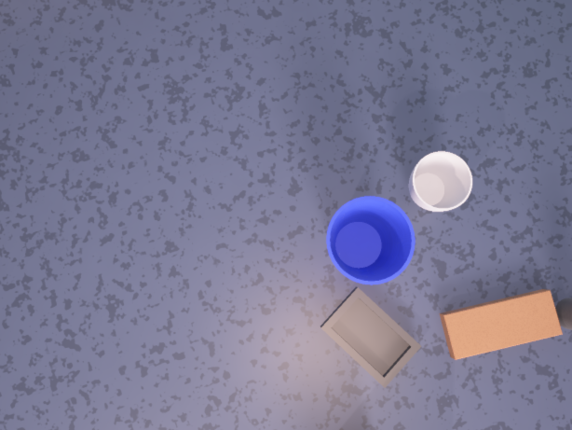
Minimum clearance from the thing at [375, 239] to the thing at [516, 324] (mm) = 79 mm
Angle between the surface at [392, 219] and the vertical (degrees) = 9°
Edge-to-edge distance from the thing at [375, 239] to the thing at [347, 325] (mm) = 14 mm
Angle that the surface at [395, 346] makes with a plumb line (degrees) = 90°
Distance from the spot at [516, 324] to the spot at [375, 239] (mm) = 161 mm
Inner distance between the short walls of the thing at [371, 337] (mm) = 71 mm
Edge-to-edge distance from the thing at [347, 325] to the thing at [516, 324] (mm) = 29 mm
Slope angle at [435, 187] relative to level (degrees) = 0°
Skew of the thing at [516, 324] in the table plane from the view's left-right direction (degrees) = 13°
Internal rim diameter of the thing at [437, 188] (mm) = 53 mm
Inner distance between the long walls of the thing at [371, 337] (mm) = 40 mm
